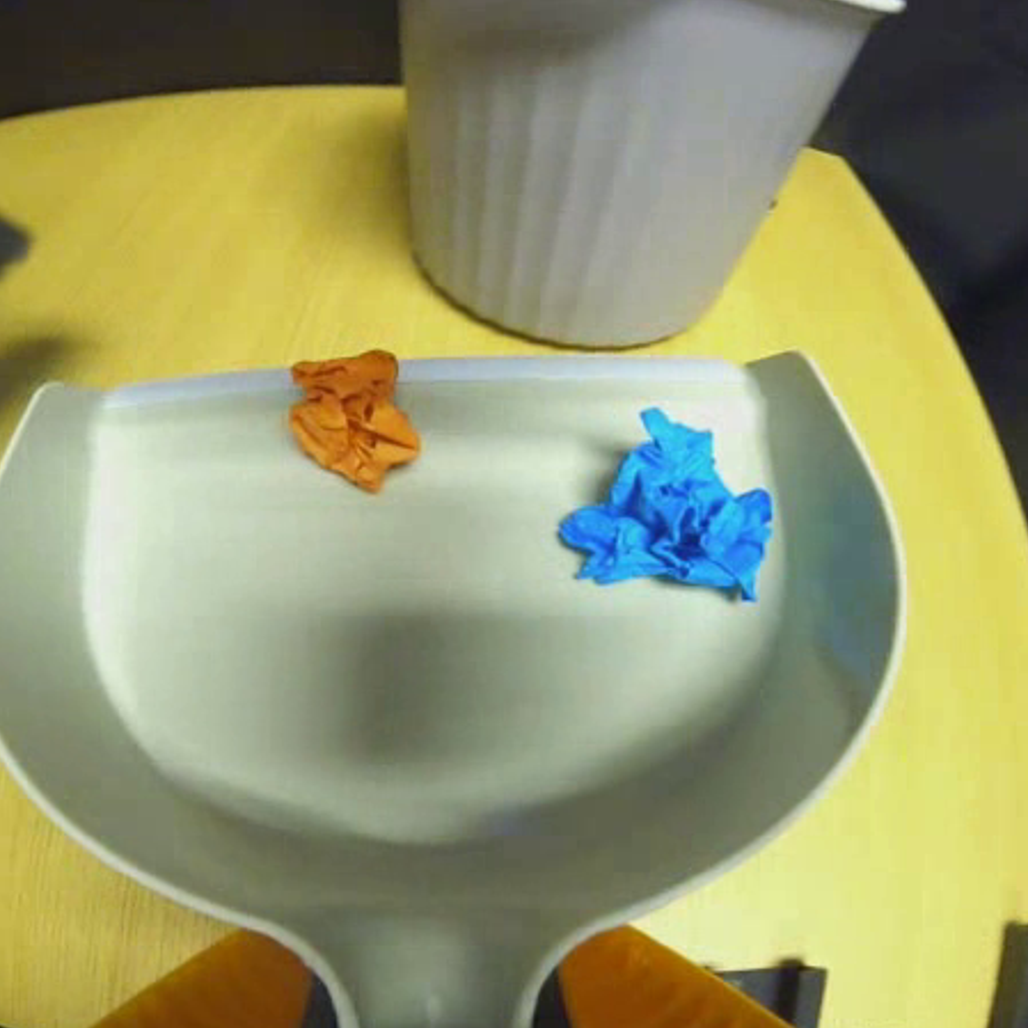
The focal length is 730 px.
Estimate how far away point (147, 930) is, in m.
0.212
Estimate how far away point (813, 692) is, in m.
0.137
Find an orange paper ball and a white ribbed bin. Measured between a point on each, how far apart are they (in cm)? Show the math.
Orange paper ball: at (349, 415), depth ≈ 18.0 cm
White ribbed bin: at (603, 115), depth ≈ 19.9 cm
Difference across the image ≈ 15.5 cm
Depth difference = 19.9 − 18.0 = 1.9 cm
Total distance = √(difference across the image² + depth difference²) = √(15.5² + 1.9²) = 15.6 cm
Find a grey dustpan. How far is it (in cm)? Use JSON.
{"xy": [431, 699], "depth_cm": 16.5}
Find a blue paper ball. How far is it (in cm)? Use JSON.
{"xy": [669, 511], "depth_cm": 17.0}
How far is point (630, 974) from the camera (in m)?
0.102
